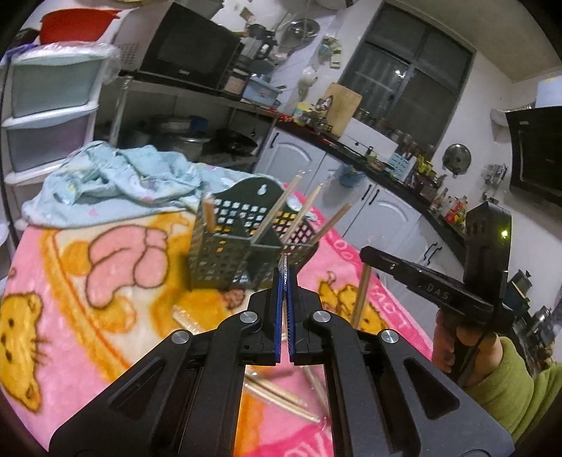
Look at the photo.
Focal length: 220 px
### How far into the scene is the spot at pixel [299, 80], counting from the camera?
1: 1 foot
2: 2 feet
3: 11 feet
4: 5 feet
4

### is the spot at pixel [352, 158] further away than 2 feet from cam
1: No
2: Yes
2

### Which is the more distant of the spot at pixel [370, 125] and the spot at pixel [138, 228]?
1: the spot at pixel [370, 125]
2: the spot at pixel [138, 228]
1

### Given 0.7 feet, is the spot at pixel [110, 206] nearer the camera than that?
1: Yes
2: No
2

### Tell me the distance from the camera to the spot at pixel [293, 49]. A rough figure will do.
4 feet.

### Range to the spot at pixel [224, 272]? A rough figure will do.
1 foot.

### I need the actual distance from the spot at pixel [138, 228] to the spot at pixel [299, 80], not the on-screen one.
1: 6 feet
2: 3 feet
1

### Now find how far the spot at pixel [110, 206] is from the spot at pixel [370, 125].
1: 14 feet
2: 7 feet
2

